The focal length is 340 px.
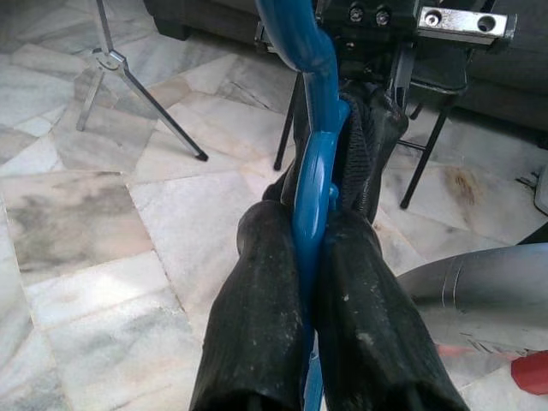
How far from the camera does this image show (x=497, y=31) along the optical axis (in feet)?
0.422

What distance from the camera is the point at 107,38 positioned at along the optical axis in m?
0.831

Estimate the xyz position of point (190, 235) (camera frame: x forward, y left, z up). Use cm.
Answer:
(95.6, 23.6, -7.7)

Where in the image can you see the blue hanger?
[310, 162]

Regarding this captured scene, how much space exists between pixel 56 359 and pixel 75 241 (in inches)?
11.54

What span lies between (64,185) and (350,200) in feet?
3.592

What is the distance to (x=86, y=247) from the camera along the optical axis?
2.971 ft

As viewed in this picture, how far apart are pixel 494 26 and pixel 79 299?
0.949 meters

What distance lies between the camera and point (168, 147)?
1115 mm

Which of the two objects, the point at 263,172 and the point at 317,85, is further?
the point at 263,172

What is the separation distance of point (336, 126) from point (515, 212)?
129.1 cm

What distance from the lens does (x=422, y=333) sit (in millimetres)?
60

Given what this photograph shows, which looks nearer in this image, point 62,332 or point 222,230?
point 62,332

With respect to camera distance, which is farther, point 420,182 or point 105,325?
point 420,182

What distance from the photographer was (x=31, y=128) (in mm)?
1103

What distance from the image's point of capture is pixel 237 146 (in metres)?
1.145

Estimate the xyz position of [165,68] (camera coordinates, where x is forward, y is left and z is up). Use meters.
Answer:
(1.322, 0.425, 0.541)

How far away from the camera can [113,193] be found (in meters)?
1.004
